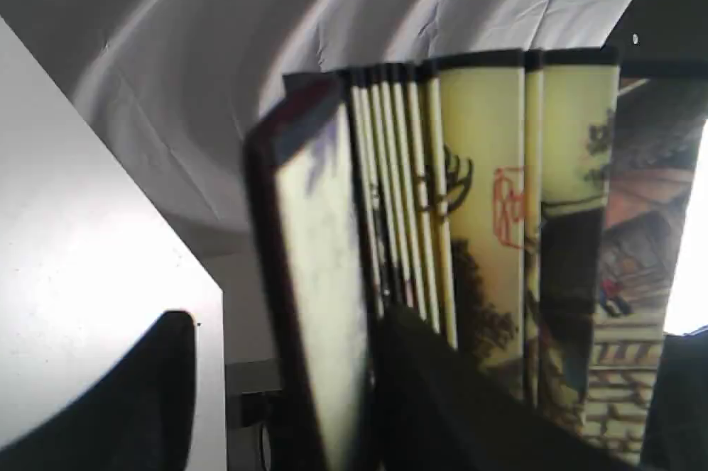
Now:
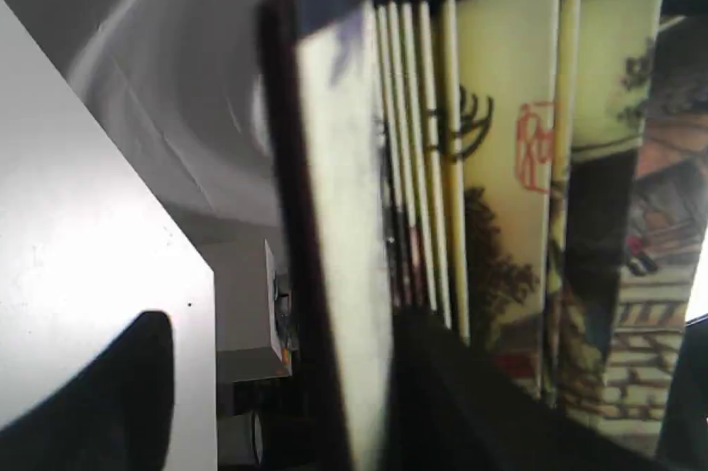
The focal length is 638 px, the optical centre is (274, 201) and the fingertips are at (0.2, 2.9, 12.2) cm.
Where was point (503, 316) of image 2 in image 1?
[488, 359]
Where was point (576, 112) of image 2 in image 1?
[545, 175]
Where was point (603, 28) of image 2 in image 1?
[568, 97]
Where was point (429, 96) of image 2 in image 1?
[418, 163]
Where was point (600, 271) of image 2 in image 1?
[575, 317]
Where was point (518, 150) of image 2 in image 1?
[495, 208]
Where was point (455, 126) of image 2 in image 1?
[441, 190]
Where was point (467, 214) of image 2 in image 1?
[454, 266]
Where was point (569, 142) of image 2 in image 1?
[539, 203]
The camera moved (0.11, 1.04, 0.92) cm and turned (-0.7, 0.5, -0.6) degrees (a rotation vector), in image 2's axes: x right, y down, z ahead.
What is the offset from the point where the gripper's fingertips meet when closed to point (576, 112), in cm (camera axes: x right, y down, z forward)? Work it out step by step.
Match in image 1: (545, 175)
Lens distortion: small
Corrected for the turn = (545, 175) rotated by (0.7, -0.5, 0.6) degrees = (539, 170)
Shift in y = 170 - 112 = 58 px
Pixels from centre = 170 - 201 = -31 px
Depth = (focal length * move down - pixels from centre * move ahead) / shift = (638 * 1.04 - (-31) * 0.92) / 58 = (663.52 - (-28.52)) / 58 = 692.04 / 58 = 11.9 cm
Right of the camera = (x - centre x) * depth / focal length = (576 - 274) * 11.9 / 638 = 5.6 cm
Down from the camera = (y - centre y) * depth / focal length = (112 - 201) * 11.9 / 638 = -1.7 cm
Offset = (right, down, depth) - fingertips = (5.6, -1.7, 11.9) - (0.2, 2.9, 12.2) = (5.4, -4.6, -0.3) cm
Between the fingers? no
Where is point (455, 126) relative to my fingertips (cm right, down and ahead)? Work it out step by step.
Match in image 1: (441, 190)
Lens distortion: small
Corrected for the turn = (441, 190) rotated by (0.7, -0.5, 0.6) degrees = (435, 184)
Shift in y = 184 - 126 = 58 px
Pixels from centre = 184 - 201 = -17 px
Depth = (focal length * move down - pixels from centre * move ahead) / shift = (638 * 1.04 - (-17) * 0.92) / 58 = (663.52 - (-15.64)) / 58 = 679.16 / 58 = 11.7 cm
Right of the camera = (x - centre x) * depth / focal length = (455 - 274) * 11.7 / 638 = 3.3 cm
Down from the camera = (y - centre y) * depth / focal length = (126 - 201) * 11.7 / 638 = -1.4 cm
Offset = (right, down, depth) - fingertips = (3.3, -1.4, 11.7) - (0.2, 2.9, 12.2) = (3.1, -4.3, -0.5) cm
Between the fingers? no
